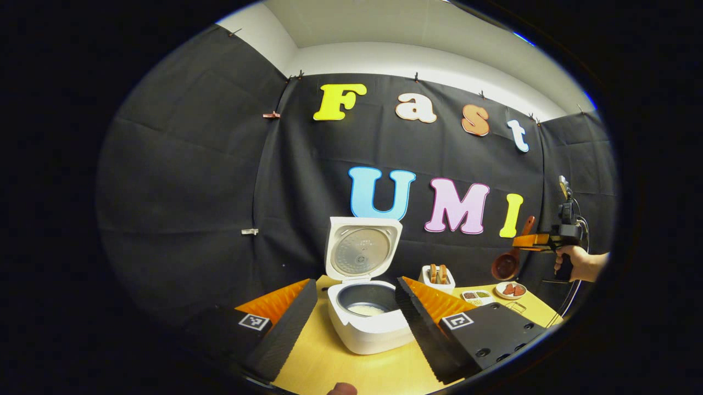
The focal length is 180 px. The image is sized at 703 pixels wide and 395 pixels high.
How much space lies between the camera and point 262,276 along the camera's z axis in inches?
33.76

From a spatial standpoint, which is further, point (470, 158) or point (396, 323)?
point (470, 158)

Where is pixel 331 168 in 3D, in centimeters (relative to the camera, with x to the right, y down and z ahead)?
(-10.7, -18.9, 88.5)

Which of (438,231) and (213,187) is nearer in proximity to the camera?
(213,187)

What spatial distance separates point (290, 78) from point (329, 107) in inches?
19.36

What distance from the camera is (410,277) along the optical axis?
83.1 centimetres

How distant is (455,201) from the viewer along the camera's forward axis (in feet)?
2.598

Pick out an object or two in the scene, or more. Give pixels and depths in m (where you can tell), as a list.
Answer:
- white toaster [436,276]: 0.565 m
- white rice cooker [365,329]: 0.268 m
- wooden table [329,362]

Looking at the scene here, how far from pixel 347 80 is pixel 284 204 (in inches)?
37.25

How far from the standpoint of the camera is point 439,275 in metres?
0.548

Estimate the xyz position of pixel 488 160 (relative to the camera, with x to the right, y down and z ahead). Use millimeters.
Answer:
(778, -259, 755)

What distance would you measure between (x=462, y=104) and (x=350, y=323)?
1281mm

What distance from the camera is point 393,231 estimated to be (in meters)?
0.543

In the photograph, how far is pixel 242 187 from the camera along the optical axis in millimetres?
759

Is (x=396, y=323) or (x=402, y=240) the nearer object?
(x=396, y=323)

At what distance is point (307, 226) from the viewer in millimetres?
889

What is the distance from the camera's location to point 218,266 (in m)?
0.591

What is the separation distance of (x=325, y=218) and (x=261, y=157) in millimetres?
528
